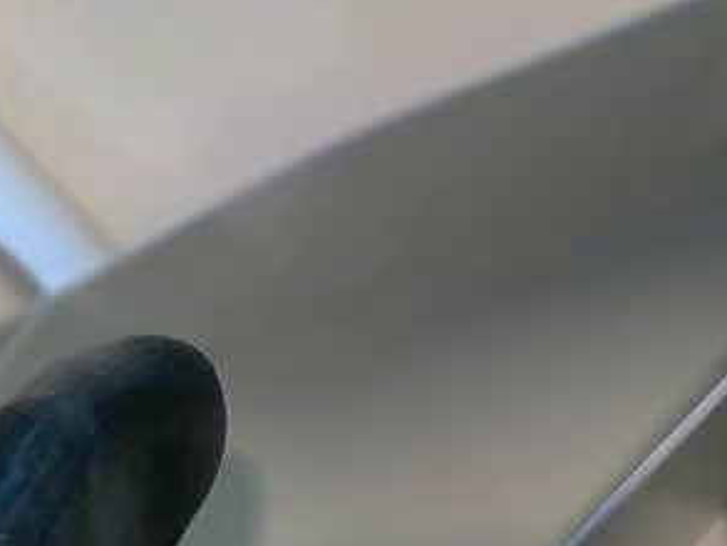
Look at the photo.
Depth estimate for the surface at <127, 328>, please. I need it in m. Approx. 0.119 m.
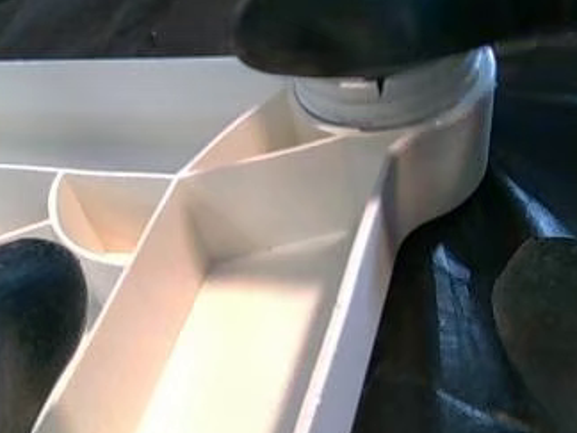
Depth estimate for the surface at <200, 401>, please. I need it in m. Approx. 0.154 m.
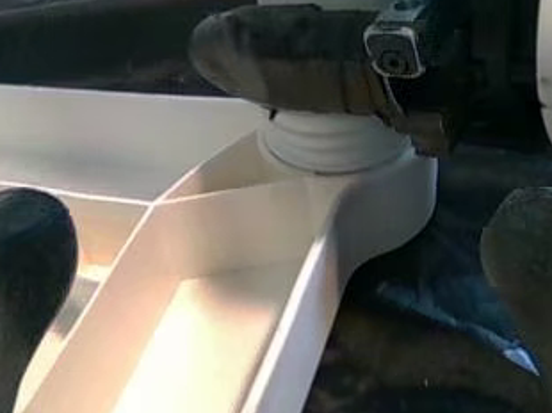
Depth estimate for the surface at <93, 321>, please. I need it in m. Approx. 0.175 m.
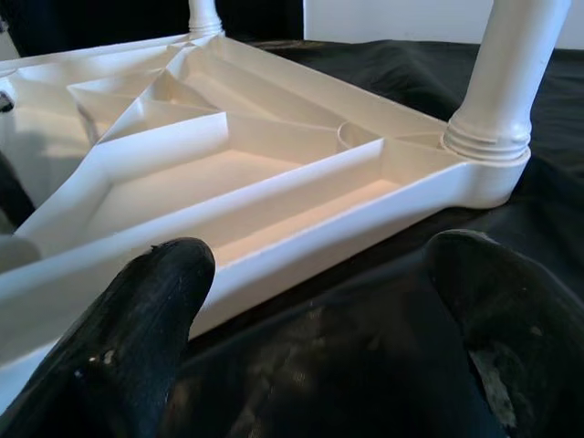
Depth estimate for the surface at <165, 332>, please. I need it in m. Approx. 0.070 m.
